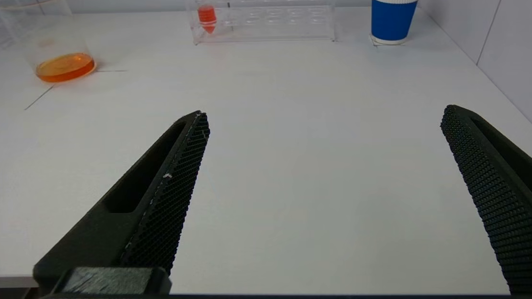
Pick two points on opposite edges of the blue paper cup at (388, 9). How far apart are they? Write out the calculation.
Actual span ≈ 6.4 cm
Edges: (372, 9), (415, 9)
Span in the image = 415 - 372 = 43 px
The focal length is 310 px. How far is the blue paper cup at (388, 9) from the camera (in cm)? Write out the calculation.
Distance = focal length × actual span / span in the image = 310 × 6.4 / 43 = 46.1 cm
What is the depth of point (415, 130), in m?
0.337
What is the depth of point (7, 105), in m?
0.389
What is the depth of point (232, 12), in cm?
61.9
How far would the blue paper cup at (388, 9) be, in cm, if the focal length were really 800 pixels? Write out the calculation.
Distance = focal length × actual span / span in the image = 800 × 6.4 / 43 = 119.1 cm
